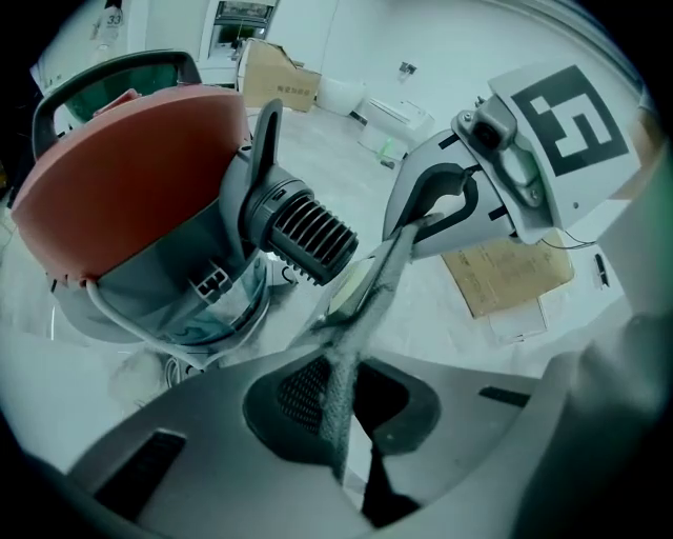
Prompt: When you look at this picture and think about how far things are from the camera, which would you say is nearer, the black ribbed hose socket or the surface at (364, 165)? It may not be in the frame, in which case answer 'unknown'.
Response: black ribbed hose socket

